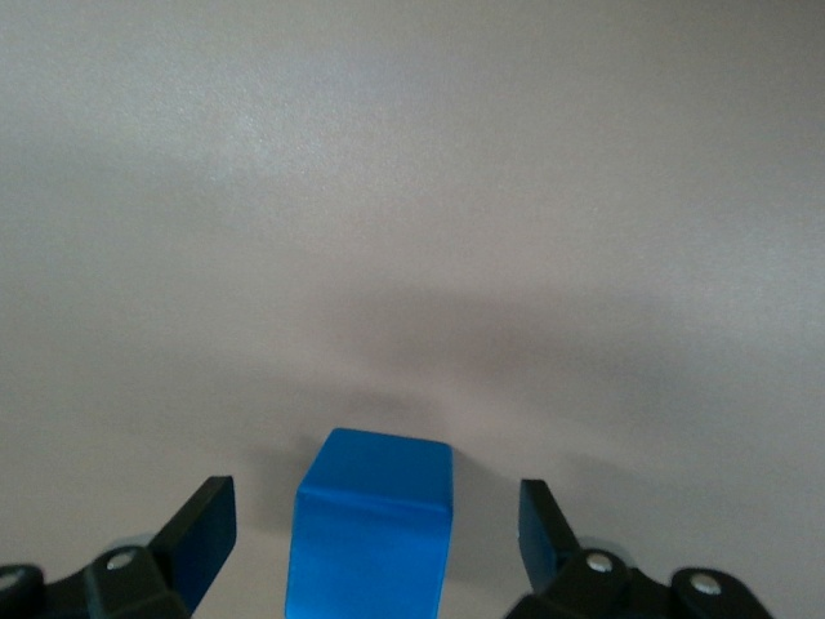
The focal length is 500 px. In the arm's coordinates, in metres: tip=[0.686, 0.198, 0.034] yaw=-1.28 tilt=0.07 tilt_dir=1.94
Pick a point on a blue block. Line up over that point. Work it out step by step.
Blue block: at (374, 502)
Spot straight below the gripper: (382, 493)
Gap right in the picture ≈ -0.001 m
Gap up in the picture ≈ 0.004 m
Picture right, in the arm's axes = (cos(yaw), sin(yaw)) = (cos(-1.28), sin(-1.28)) = (0.287, -0.958)
Picture up, in the arm's axes = (-sin(yaw), cos(yaw)) = (0.958, 0.287)
Move = gap right × picture right + gap up × picture up = -0.001 × (0.287, -0.958) + 0.004 × (0.958, 0.287) = (0.004, 0.002) m
Target = tip + move = (0.686, 0.198) + (0.004, 0.002) = (0.690, 0.200) m
Length of the move = √(0.004² + 0.002²) = 0.004 m
Lined up already (within 0.02 m)? 0.004 < 0.02, so yes
